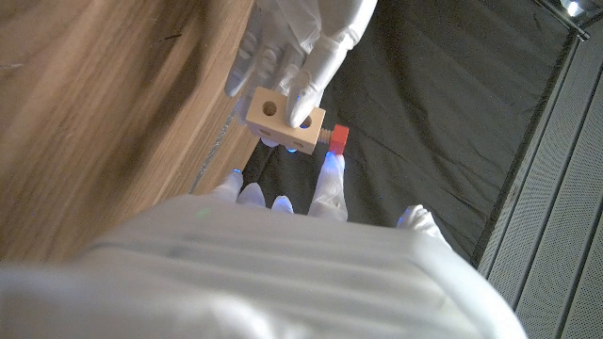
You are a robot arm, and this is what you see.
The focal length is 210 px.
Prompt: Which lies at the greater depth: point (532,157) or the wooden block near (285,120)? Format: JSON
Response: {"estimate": "point (532,157)"}

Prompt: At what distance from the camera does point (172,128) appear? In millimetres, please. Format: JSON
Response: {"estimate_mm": 260}

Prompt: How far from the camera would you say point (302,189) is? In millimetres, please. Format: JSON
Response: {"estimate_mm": 659}

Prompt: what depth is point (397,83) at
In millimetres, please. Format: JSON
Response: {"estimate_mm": 715}

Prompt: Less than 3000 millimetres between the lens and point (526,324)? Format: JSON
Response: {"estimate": true}

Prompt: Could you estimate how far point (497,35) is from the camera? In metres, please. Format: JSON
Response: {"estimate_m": 0.753}

